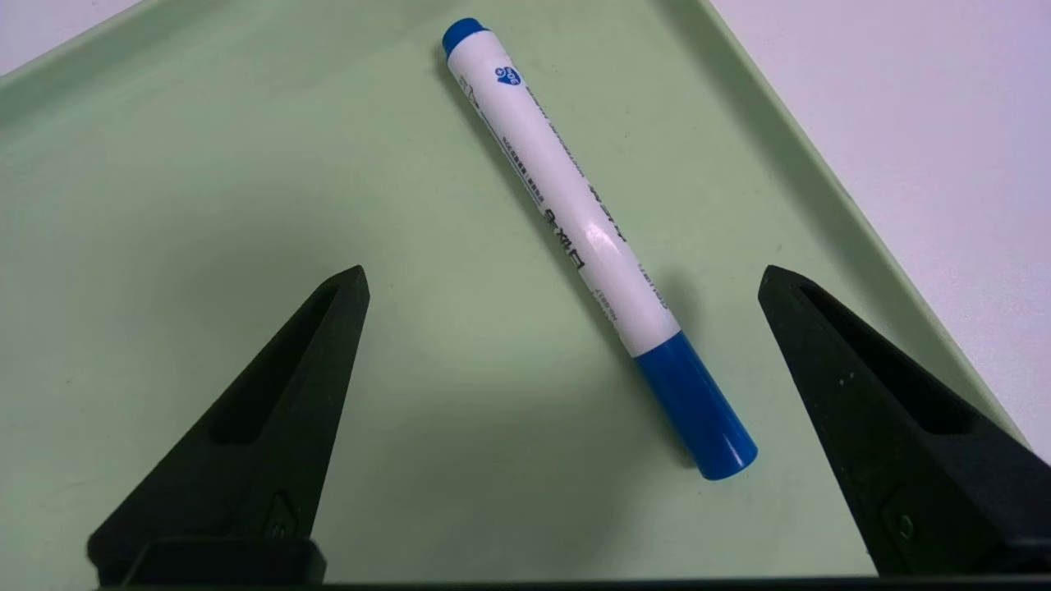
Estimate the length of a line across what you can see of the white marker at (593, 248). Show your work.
Real span: about 1.5 cm
Opposite edges: (573, 262), (620, 232)
Span in pixels = sqrt((620 - 573)^2 + (262 - 232)^2) = 56 px
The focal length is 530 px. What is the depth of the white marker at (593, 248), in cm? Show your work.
Distance = focal length * real span / span in pixels = 530 * 1.5 / 56 = 14.2 cm
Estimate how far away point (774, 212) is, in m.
0.158
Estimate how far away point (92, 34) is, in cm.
15.9
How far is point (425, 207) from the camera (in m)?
0.160
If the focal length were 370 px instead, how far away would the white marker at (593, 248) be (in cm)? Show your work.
Distance = focal length * real span / span in pixels = 370 * 1.5 / 56 = 9.9 cm
